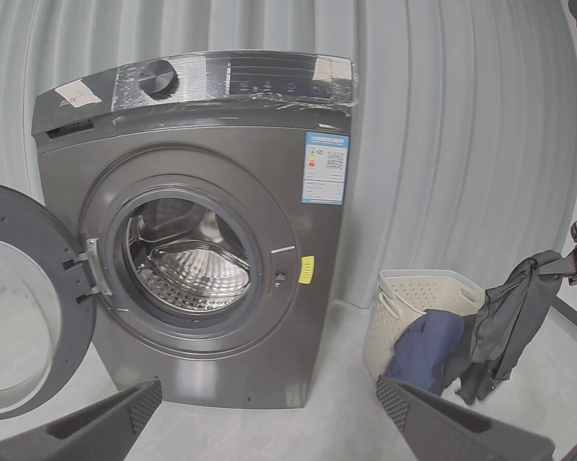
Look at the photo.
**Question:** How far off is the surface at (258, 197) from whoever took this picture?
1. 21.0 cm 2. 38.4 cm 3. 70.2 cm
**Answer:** 2.

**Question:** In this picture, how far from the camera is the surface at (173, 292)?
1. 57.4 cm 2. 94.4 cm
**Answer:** 1.

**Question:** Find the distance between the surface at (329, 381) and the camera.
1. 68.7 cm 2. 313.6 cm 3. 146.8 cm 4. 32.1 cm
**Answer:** 1.

